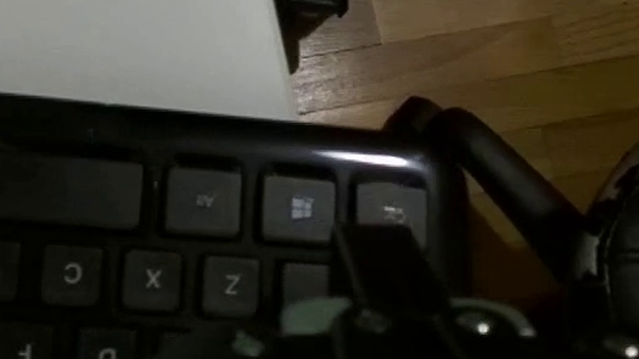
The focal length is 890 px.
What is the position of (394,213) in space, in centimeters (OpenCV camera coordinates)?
(1.8, 0.9, 23.1)

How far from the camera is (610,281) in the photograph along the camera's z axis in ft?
1.906

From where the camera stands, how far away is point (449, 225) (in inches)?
9.30

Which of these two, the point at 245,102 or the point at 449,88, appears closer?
the point at 245,102

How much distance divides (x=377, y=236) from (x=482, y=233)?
91.9 centimetres

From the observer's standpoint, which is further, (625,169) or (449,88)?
(449,88)

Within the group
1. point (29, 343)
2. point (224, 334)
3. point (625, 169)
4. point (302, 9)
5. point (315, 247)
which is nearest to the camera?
point (224, 334)

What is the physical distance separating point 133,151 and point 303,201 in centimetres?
4.4

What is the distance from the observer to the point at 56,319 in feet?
0.666

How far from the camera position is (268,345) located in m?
0.122

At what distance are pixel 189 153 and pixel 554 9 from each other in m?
0.983

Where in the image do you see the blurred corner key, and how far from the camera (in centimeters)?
(392, 205), 23.1 centimeters

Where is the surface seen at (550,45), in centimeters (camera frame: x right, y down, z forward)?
(27.3, -16.1, 112.2)

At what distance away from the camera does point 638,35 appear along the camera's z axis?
45.43 inches

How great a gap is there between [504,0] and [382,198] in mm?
933

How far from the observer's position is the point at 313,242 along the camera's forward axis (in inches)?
8.78

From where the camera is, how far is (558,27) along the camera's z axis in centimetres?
112.8

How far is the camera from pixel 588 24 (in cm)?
113.9
